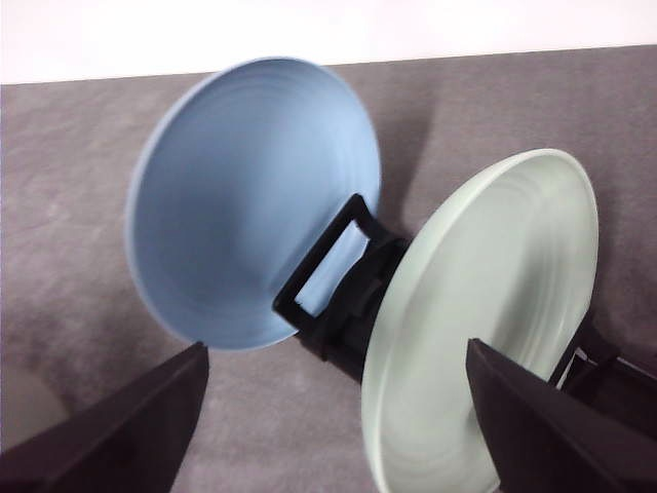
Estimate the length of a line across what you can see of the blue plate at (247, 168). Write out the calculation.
Physical span ~ 19.4 cm
Edges: (162, 325), (329, 72)
Apparent span = sqrt((329 - 162)**2 + (325 - 72)**2) = 303 px
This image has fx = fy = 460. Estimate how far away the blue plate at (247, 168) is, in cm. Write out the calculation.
Depth = focal length * physical span / apparent span = 460 * 19.4 / 303 = 29.5 cm
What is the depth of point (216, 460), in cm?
35.8
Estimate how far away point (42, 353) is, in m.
0.45
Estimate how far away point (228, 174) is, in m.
0.30
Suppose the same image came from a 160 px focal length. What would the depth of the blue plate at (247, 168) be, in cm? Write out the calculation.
Depth = focal length * physical span / apparent span = 160 * 19.4 / 303 = 10.2 cm
